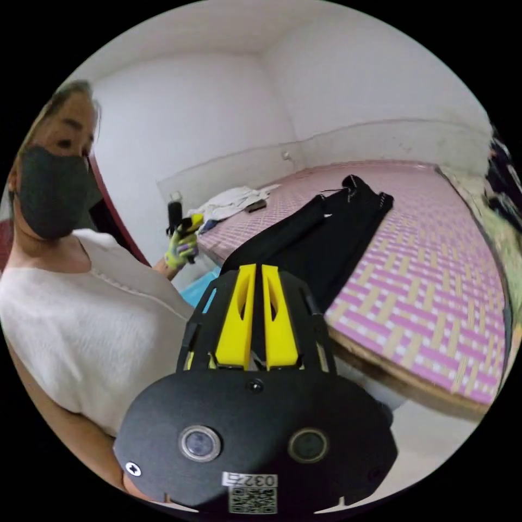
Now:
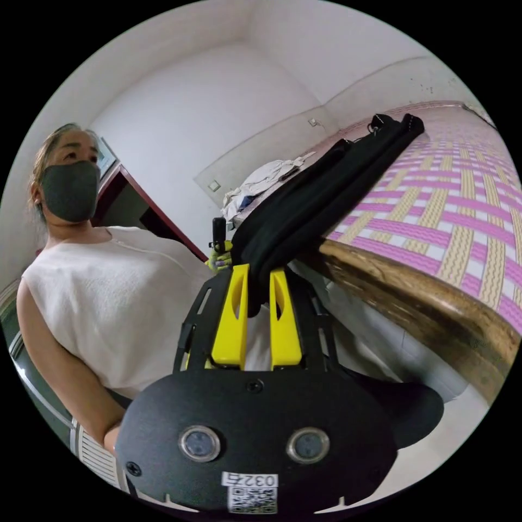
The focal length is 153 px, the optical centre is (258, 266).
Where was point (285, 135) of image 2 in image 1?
[255, 163]
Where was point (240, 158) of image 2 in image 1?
[208, 175]
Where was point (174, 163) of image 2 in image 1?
[142, 162]
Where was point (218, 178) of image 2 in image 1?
[182, 190]
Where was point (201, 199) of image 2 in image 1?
[159, 207]
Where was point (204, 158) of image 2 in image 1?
[173, 165]
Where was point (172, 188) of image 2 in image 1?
[132, 188]
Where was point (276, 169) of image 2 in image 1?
[242, 197]
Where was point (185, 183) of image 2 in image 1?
[147, 186]
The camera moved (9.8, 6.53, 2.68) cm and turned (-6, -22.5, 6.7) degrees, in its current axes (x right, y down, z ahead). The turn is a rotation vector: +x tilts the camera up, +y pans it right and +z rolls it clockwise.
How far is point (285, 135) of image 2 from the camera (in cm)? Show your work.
Match in image 1: (255, 163)
Lens distortion: too large to triangulate
Estimated depth ≈ 129.4 cm
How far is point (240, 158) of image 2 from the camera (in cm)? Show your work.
Match in image 1: (208, 175)
Lens distortion: too large to triangulate
Estimated depth ≈ 129.3 cm
